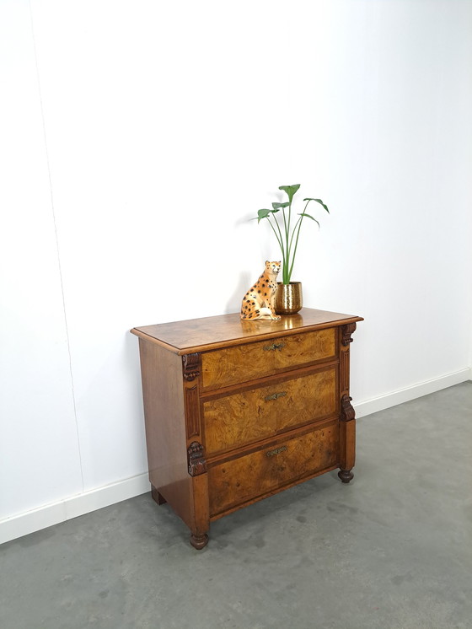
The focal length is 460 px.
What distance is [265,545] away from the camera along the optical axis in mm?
1791

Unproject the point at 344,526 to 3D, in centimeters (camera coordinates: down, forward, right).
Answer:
(88, 190, 45)

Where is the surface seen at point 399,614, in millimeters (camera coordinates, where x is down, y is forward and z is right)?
(950, 1456, 520)

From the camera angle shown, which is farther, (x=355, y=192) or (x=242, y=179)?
(x=355, y=192)

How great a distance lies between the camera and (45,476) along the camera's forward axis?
1.94 metres

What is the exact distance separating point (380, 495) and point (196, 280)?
51.9 inches

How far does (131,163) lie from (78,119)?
258 mm

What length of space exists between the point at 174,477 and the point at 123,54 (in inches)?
69.0

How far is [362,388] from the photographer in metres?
3.00

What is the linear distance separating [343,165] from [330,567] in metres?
2.08

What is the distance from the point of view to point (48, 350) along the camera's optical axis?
6.22ft

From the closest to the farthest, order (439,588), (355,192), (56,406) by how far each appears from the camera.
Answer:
(439,588)
(56,406)
(355,192)

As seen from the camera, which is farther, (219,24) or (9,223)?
(219,24)

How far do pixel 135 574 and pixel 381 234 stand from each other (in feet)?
7.63

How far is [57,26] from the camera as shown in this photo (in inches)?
69.2

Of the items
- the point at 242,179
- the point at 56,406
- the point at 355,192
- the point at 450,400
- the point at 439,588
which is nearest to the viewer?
the point at 439,588

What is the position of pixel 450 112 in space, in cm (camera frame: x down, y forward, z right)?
(-140, 318, 149)

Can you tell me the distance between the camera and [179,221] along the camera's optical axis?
2.12 m

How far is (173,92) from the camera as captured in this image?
2.04 meters

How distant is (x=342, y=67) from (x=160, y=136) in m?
1.25

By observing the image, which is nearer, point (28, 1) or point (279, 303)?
point (28, 1)

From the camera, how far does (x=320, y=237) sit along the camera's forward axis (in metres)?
2.65

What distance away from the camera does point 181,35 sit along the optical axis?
2.02 metres
